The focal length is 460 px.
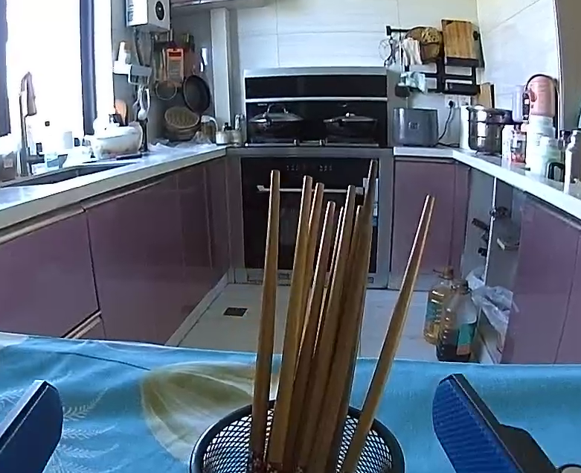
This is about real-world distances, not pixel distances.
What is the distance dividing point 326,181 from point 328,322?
2.279m

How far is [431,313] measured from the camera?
1941 mm

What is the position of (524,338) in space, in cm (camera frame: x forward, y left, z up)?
(125.9, -73.3, -30.3)

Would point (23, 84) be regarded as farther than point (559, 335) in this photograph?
Yes

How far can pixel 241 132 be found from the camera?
2.799 metres

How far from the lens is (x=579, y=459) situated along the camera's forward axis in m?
0.264

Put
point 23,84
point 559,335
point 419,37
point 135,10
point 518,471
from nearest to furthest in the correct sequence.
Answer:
point 518,471 < point 559,335 < point 23,84 < point 135,10 < point 419,37

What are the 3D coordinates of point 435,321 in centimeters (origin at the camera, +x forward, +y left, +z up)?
(191.3, -64.1, -36.4)

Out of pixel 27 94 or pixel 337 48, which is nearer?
pixel 27 94

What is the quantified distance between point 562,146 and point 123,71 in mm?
2135

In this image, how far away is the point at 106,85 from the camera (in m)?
2.268

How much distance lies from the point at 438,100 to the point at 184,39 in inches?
67.23

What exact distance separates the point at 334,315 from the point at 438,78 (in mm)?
2862

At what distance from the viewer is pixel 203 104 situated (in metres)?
2.901

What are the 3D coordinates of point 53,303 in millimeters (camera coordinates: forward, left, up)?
(1017, 587, -164)

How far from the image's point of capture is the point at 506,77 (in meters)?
2.246

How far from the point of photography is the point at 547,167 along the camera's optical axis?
1305 mm

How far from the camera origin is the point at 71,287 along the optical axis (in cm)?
109.9

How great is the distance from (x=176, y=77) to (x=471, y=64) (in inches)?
75.19

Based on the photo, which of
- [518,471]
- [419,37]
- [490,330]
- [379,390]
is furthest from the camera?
[419,37]

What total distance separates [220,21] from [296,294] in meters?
2.973

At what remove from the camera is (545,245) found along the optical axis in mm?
1115

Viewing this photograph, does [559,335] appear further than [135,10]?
No
